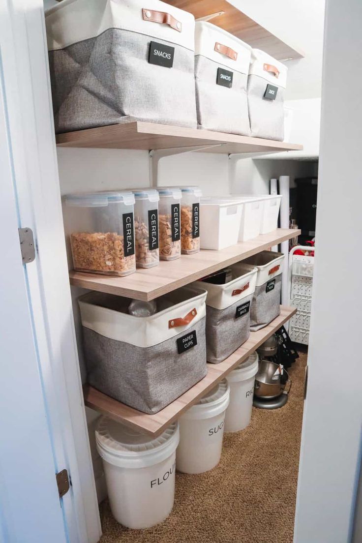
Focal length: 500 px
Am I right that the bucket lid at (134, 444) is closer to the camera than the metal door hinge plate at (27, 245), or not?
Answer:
no
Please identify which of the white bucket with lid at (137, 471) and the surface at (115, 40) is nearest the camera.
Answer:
surface at (115, 40)
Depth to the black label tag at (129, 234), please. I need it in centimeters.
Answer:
153.5
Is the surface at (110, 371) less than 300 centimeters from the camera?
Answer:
yes
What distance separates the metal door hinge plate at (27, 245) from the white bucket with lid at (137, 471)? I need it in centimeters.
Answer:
85.2
